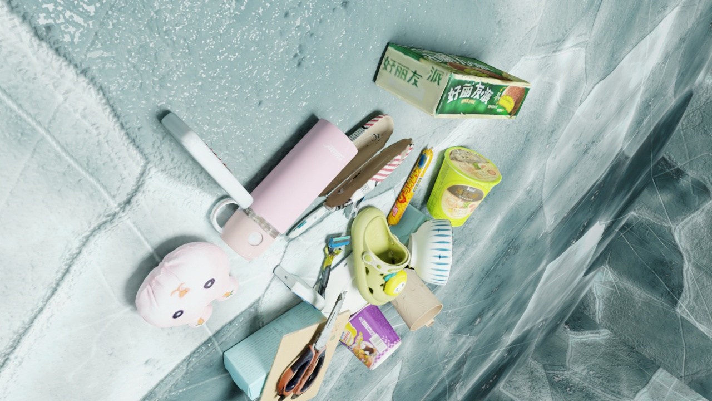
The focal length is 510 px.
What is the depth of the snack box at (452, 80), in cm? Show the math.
Endpoints: (376, 73), (524, 100)
Real span ≈ 21.9 cm
Span in pixels = √((524 - 376)² + (100 - 73)²) = 150 px
Distance from the camera = focal length × real span / span in pixels = 510 × 21.9 / 150 = 74.5 cm
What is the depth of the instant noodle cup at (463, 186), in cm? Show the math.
Endpoints: (481, 154), (451, 225)
Real span ≈ 14.4 cm
Span in pixels = √((481 - 451)² + (225 - 154)²) = 77 px
Distance from the camera = focal length × real span / span in pixels = 510 × 14.4 / 77 = 95.4 cm
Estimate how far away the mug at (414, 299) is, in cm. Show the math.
Endpoints: (404, 270), (439, 312)
Real span ≈ 11.6 cm
Span in pixels = √((439 - 404)² + (312 - 270)²) = 55 px
Distance from the camera = focal length × real span / span in pixels = 510 × 11.6 / 55 = 107.6 cm
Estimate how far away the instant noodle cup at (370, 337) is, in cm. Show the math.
Endpoints: (351, 315), (391, 354)
Real span ≈ 11.1 cm
Span in pixels = √((391 - 351)² + (354 - 315)²) = 56 px
Distance from the camera = focal length × real span / span in pixels = 510 × 11.1 / 56 = 101.1 cm
